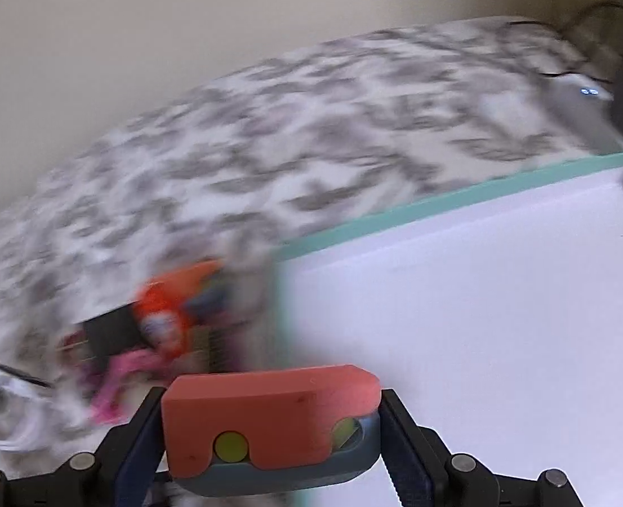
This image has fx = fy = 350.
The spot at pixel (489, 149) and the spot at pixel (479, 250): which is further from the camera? the spot at pixel (489, 149)
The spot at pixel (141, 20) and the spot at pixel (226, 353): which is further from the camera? the spot at pixel (141, 20)
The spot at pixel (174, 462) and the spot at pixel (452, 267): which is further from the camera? the spot at pixel (452, 267)
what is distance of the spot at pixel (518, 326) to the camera 16.5 centimetres
